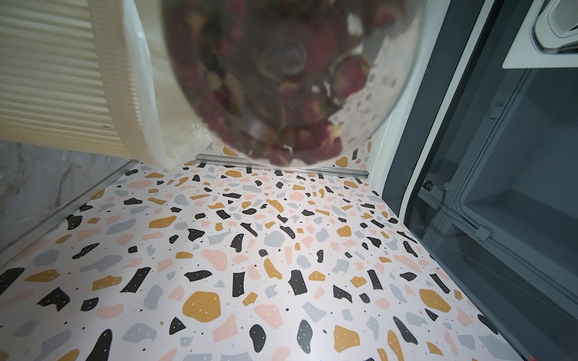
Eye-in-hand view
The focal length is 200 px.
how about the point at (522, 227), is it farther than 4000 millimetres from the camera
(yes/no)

no

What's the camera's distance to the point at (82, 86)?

Around 142 millimetres.

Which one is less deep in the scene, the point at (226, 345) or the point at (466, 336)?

It's the point at (226, 345).

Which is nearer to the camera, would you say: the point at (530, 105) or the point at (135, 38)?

The point at (135, 38) sits closer.

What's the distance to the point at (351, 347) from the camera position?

Looks like 350 millimetres.

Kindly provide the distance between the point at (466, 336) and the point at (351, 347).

I get 258 millimetres.

